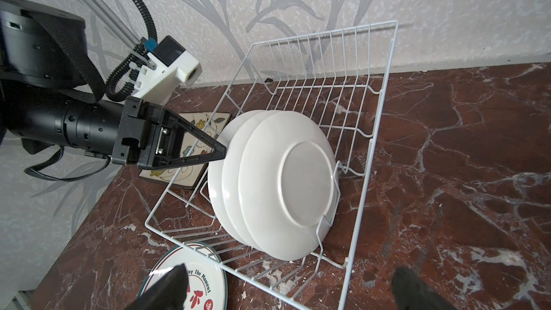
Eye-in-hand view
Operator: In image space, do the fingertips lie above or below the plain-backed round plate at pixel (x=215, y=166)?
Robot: Below
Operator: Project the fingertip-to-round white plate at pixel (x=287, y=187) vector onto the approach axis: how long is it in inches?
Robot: 6.1
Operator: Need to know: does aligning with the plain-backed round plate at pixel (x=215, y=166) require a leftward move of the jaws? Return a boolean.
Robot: True
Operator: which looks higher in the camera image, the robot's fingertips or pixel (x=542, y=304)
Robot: The robot's fingertips
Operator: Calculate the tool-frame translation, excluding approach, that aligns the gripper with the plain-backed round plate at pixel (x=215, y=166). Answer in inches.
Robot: 3.4 left and 1.6 down
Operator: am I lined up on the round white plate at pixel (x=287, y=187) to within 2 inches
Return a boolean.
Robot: False
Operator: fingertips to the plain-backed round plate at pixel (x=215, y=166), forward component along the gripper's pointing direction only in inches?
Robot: 6.7
